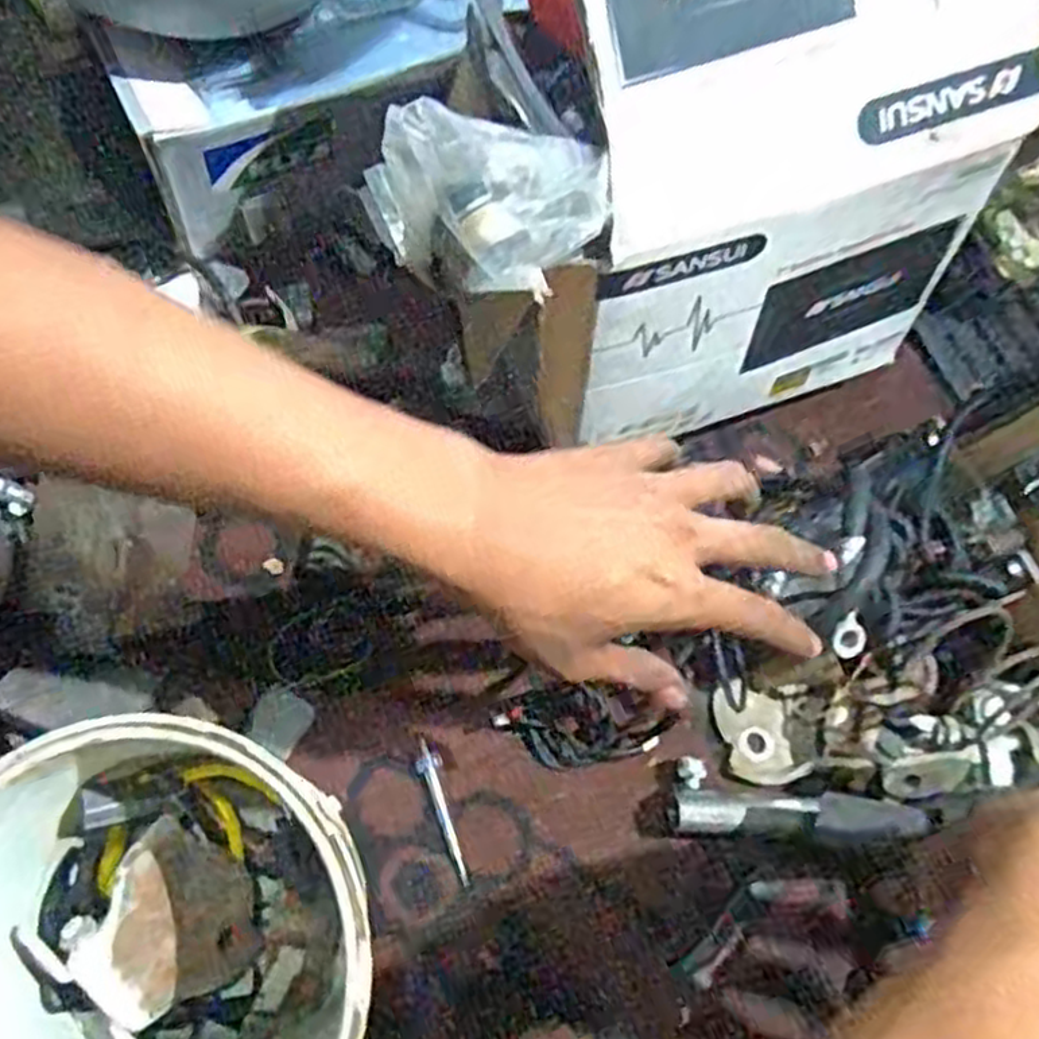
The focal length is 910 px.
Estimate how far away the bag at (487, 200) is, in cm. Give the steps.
Edge pixels: (366, 172), (598, 238)
Actual span ~ 9.7 cm
Span in the image = sqrt((598 - 366)**2 + (238 - 172)**2) = 241 px
Depth = focal length * actual span / span in the image = 910 * 9.7 / 241 = 36.6 cm
